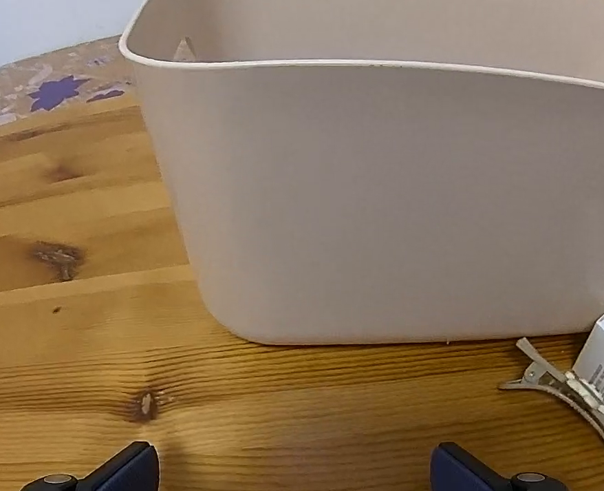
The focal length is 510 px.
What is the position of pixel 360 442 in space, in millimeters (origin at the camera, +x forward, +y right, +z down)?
(165, 20, 66)

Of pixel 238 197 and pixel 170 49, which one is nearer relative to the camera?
pixel 238 197

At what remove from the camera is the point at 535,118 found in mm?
112

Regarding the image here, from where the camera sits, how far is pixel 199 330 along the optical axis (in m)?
0.20

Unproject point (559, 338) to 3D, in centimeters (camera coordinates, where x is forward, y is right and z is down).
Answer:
(19.4, 10.8, 3.6)

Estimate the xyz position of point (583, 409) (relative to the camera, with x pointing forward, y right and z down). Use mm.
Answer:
(162, 105, 57)

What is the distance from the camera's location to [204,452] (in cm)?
16.4

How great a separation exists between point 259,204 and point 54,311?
0.446ft

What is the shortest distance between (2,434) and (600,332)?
23.2 cm

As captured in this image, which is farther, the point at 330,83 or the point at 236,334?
the point at 236,334

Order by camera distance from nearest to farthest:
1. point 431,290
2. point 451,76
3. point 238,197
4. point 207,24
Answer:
1. point 451,76
2. point 238,197
3. point 431,290
4. point 207,24

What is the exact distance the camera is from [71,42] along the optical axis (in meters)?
0.54

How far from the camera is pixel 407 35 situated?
0.29 metres

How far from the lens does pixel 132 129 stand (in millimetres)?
344

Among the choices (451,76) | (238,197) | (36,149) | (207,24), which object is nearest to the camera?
(451,76)

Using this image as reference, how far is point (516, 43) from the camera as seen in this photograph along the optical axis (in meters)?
0.29

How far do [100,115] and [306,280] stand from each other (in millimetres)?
286

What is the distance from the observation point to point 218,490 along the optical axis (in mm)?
153

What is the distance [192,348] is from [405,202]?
0.11 metres

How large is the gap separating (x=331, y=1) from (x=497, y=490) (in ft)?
0.87

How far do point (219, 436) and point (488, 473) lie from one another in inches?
3.82

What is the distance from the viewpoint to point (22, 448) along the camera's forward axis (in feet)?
0.54

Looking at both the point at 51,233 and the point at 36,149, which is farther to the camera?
the point at 36,149
